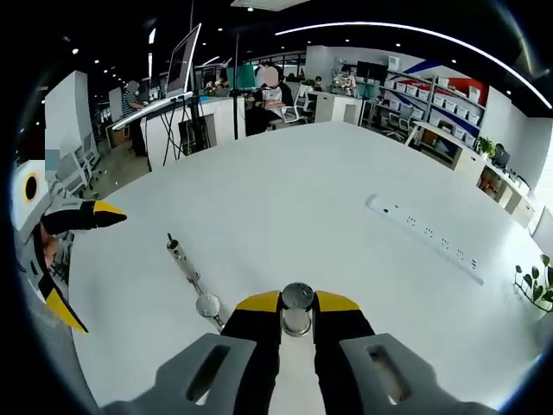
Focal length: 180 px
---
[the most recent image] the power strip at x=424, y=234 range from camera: 25.8 centimeters
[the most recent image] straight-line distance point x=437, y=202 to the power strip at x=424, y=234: 16.5 centimeters
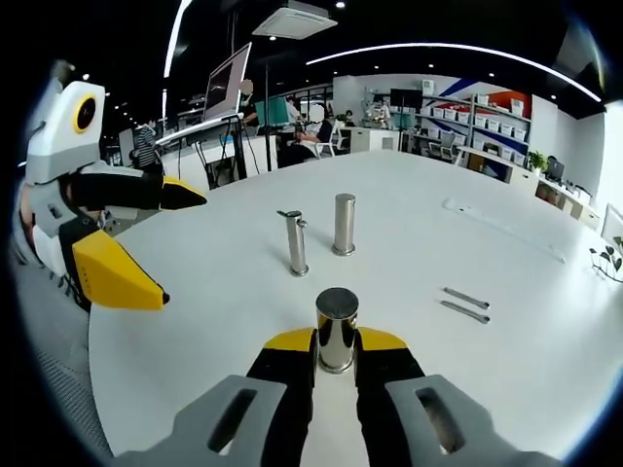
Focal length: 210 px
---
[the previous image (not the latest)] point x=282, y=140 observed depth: 54.3 centimeters
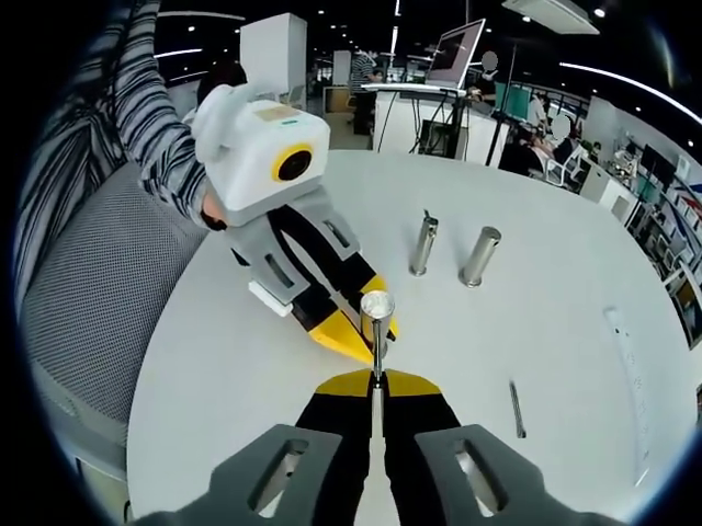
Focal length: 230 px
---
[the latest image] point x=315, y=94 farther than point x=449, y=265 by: 360.2 centimeters
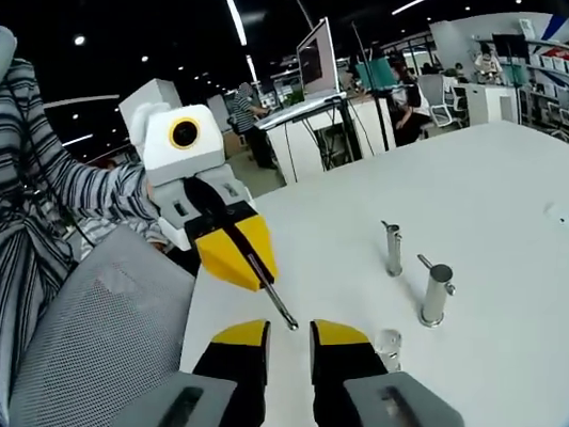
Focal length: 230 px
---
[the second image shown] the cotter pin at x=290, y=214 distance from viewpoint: 16.8 centimeters
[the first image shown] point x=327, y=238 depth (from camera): 25.0 centimeters
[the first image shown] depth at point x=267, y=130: 219.7 centimeters
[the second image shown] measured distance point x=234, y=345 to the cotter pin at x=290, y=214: 11.5 centimeters
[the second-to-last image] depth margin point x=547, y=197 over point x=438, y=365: 25.6 centimeters
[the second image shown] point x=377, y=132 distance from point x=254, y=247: 347.1 centimeters
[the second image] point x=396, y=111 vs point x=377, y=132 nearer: point x=377, y=132
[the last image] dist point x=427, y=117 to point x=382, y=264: 237.7 centimeters
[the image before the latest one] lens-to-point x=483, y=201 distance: 35.8 centimeters
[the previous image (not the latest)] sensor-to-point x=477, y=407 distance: 14.0 centimeters
